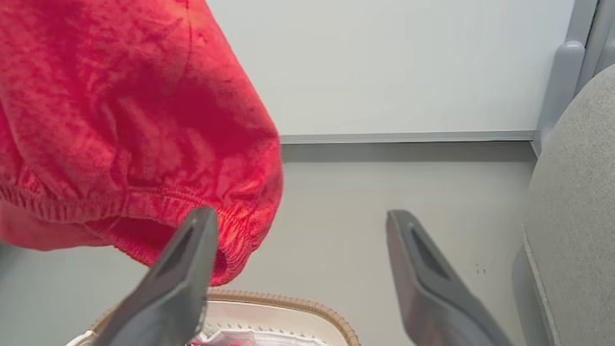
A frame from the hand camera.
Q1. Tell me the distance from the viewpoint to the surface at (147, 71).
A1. It's roughly 13.7 cm from the lens.

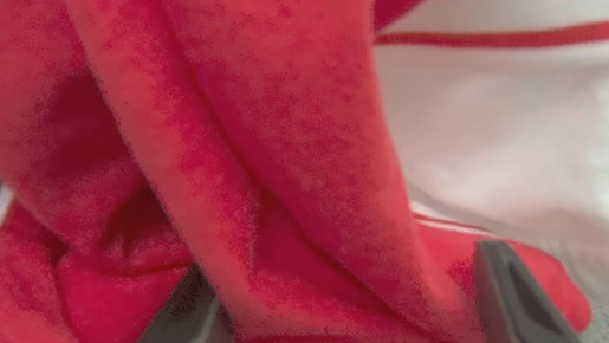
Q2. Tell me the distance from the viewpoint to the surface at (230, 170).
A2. It's roughly 8.5 cm from the lens.

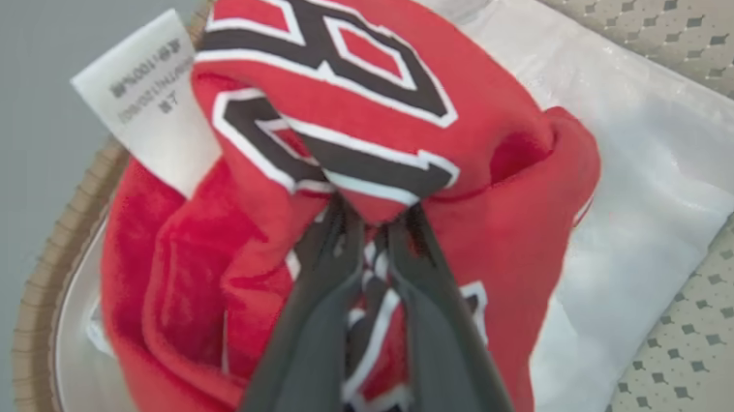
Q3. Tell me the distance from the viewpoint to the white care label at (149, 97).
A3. It's roughly 9.2 cm from the lens.

